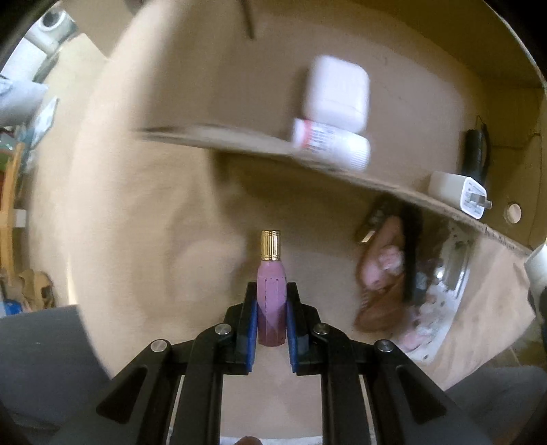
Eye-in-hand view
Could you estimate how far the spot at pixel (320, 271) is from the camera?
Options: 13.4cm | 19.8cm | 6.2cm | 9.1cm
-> 13.4cm
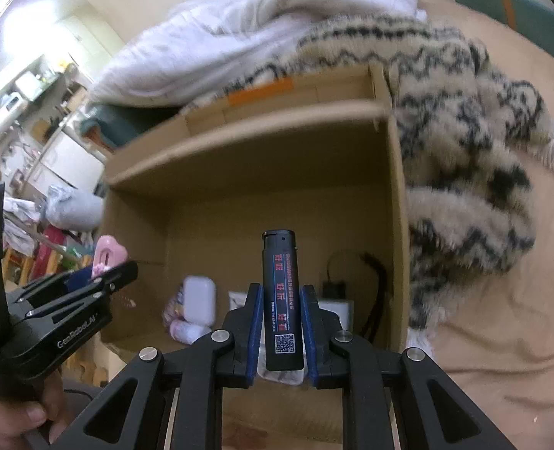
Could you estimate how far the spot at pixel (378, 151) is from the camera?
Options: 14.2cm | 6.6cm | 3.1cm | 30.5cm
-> 14.2cm
